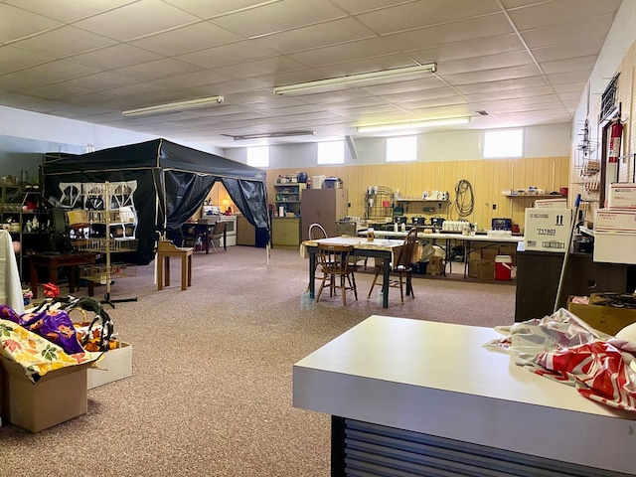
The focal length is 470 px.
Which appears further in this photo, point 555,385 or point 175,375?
point 175,375

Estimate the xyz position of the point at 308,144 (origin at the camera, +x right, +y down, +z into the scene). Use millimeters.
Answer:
(-249, -2474, 12398)

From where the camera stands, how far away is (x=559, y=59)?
5242 mm

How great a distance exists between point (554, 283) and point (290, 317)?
2.67 meters

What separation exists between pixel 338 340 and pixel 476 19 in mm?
3709

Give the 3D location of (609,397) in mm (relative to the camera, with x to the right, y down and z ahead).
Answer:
(641, 350, 1034)

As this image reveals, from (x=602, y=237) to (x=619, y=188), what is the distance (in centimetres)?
30

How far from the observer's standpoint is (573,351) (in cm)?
122

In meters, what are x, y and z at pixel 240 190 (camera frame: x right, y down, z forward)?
(-1.34, -0.84, 8.17)

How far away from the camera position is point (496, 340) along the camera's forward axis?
5.05 ft

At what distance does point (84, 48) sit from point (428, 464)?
17.6 feet

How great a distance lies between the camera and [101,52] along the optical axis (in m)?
5.11

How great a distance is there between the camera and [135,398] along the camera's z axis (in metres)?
3.05

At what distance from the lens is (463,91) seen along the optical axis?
6.70 m

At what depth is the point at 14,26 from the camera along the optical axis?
441 centimetres

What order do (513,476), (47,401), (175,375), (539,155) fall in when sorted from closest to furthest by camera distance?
(513,476)
(47,401)
(175,375)
(539,155)

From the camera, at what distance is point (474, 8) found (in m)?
3.91

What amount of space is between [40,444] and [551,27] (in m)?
5.07

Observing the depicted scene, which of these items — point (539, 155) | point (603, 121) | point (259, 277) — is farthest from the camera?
point (539, 155)

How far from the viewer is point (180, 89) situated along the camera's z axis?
680cm

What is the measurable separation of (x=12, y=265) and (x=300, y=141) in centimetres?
930

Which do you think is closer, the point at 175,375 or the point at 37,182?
the point at 175,375

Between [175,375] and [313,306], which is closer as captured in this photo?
[175,375]
